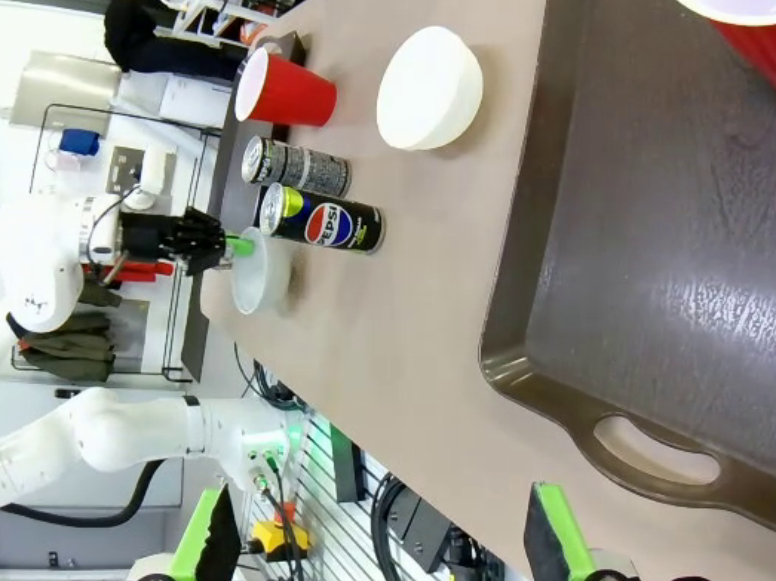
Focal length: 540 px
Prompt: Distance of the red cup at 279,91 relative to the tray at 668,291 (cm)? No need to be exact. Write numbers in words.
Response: fifty centimetres

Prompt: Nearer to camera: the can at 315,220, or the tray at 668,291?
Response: the tray

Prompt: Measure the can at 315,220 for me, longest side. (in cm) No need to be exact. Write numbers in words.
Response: thirteen centimetres

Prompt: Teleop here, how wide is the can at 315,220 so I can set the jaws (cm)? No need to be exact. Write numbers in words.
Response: five centimetres

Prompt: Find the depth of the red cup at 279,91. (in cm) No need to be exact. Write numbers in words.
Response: fifty-nine centimetres

